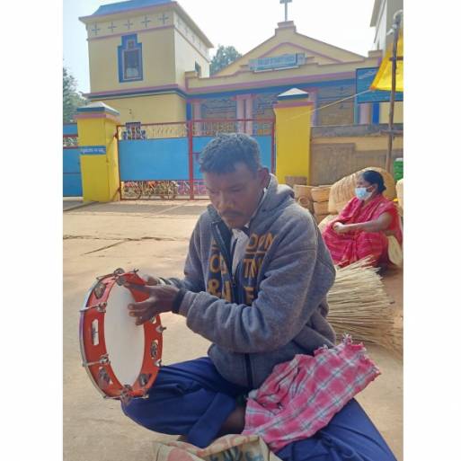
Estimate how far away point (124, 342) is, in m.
1.175
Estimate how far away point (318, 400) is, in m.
1.136
